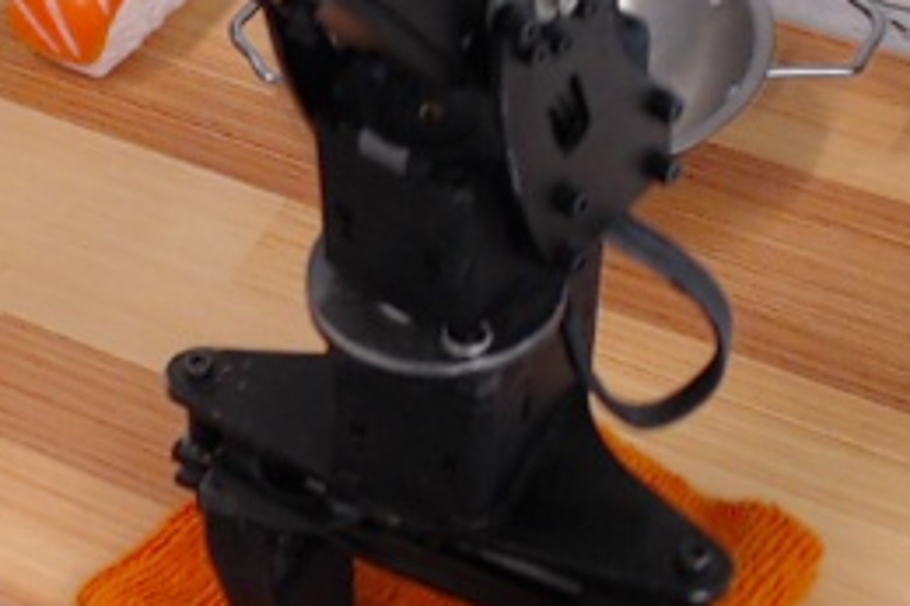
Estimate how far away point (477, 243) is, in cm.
30.0
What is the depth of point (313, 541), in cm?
39.5
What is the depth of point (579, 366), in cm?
36.2
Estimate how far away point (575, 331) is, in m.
0.353
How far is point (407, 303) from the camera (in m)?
0.314
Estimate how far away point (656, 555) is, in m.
0.340
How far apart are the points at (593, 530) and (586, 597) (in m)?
0.013
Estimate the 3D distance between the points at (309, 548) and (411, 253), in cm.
10.4
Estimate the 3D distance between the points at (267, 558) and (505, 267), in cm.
9.1
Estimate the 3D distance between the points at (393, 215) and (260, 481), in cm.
8.6
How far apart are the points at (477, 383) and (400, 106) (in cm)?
4.4
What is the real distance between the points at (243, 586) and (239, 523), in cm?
1.9
